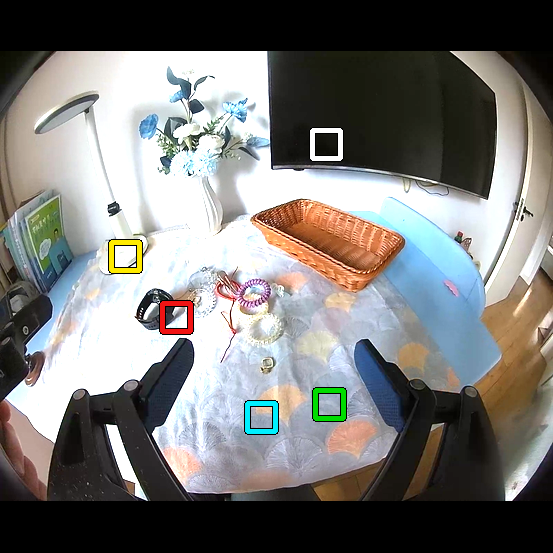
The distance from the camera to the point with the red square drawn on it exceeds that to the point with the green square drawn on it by 0.109 m.
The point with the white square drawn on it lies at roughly 0.402 m from the camera.
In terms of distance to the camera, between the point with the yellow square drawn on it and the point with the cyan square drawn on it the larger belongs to the point with the yellow square drawn on it.
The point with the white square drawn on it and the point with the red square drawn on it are 0.470 m apart.
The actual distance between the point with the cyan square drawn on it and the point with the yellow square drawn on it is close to 0.491 m.
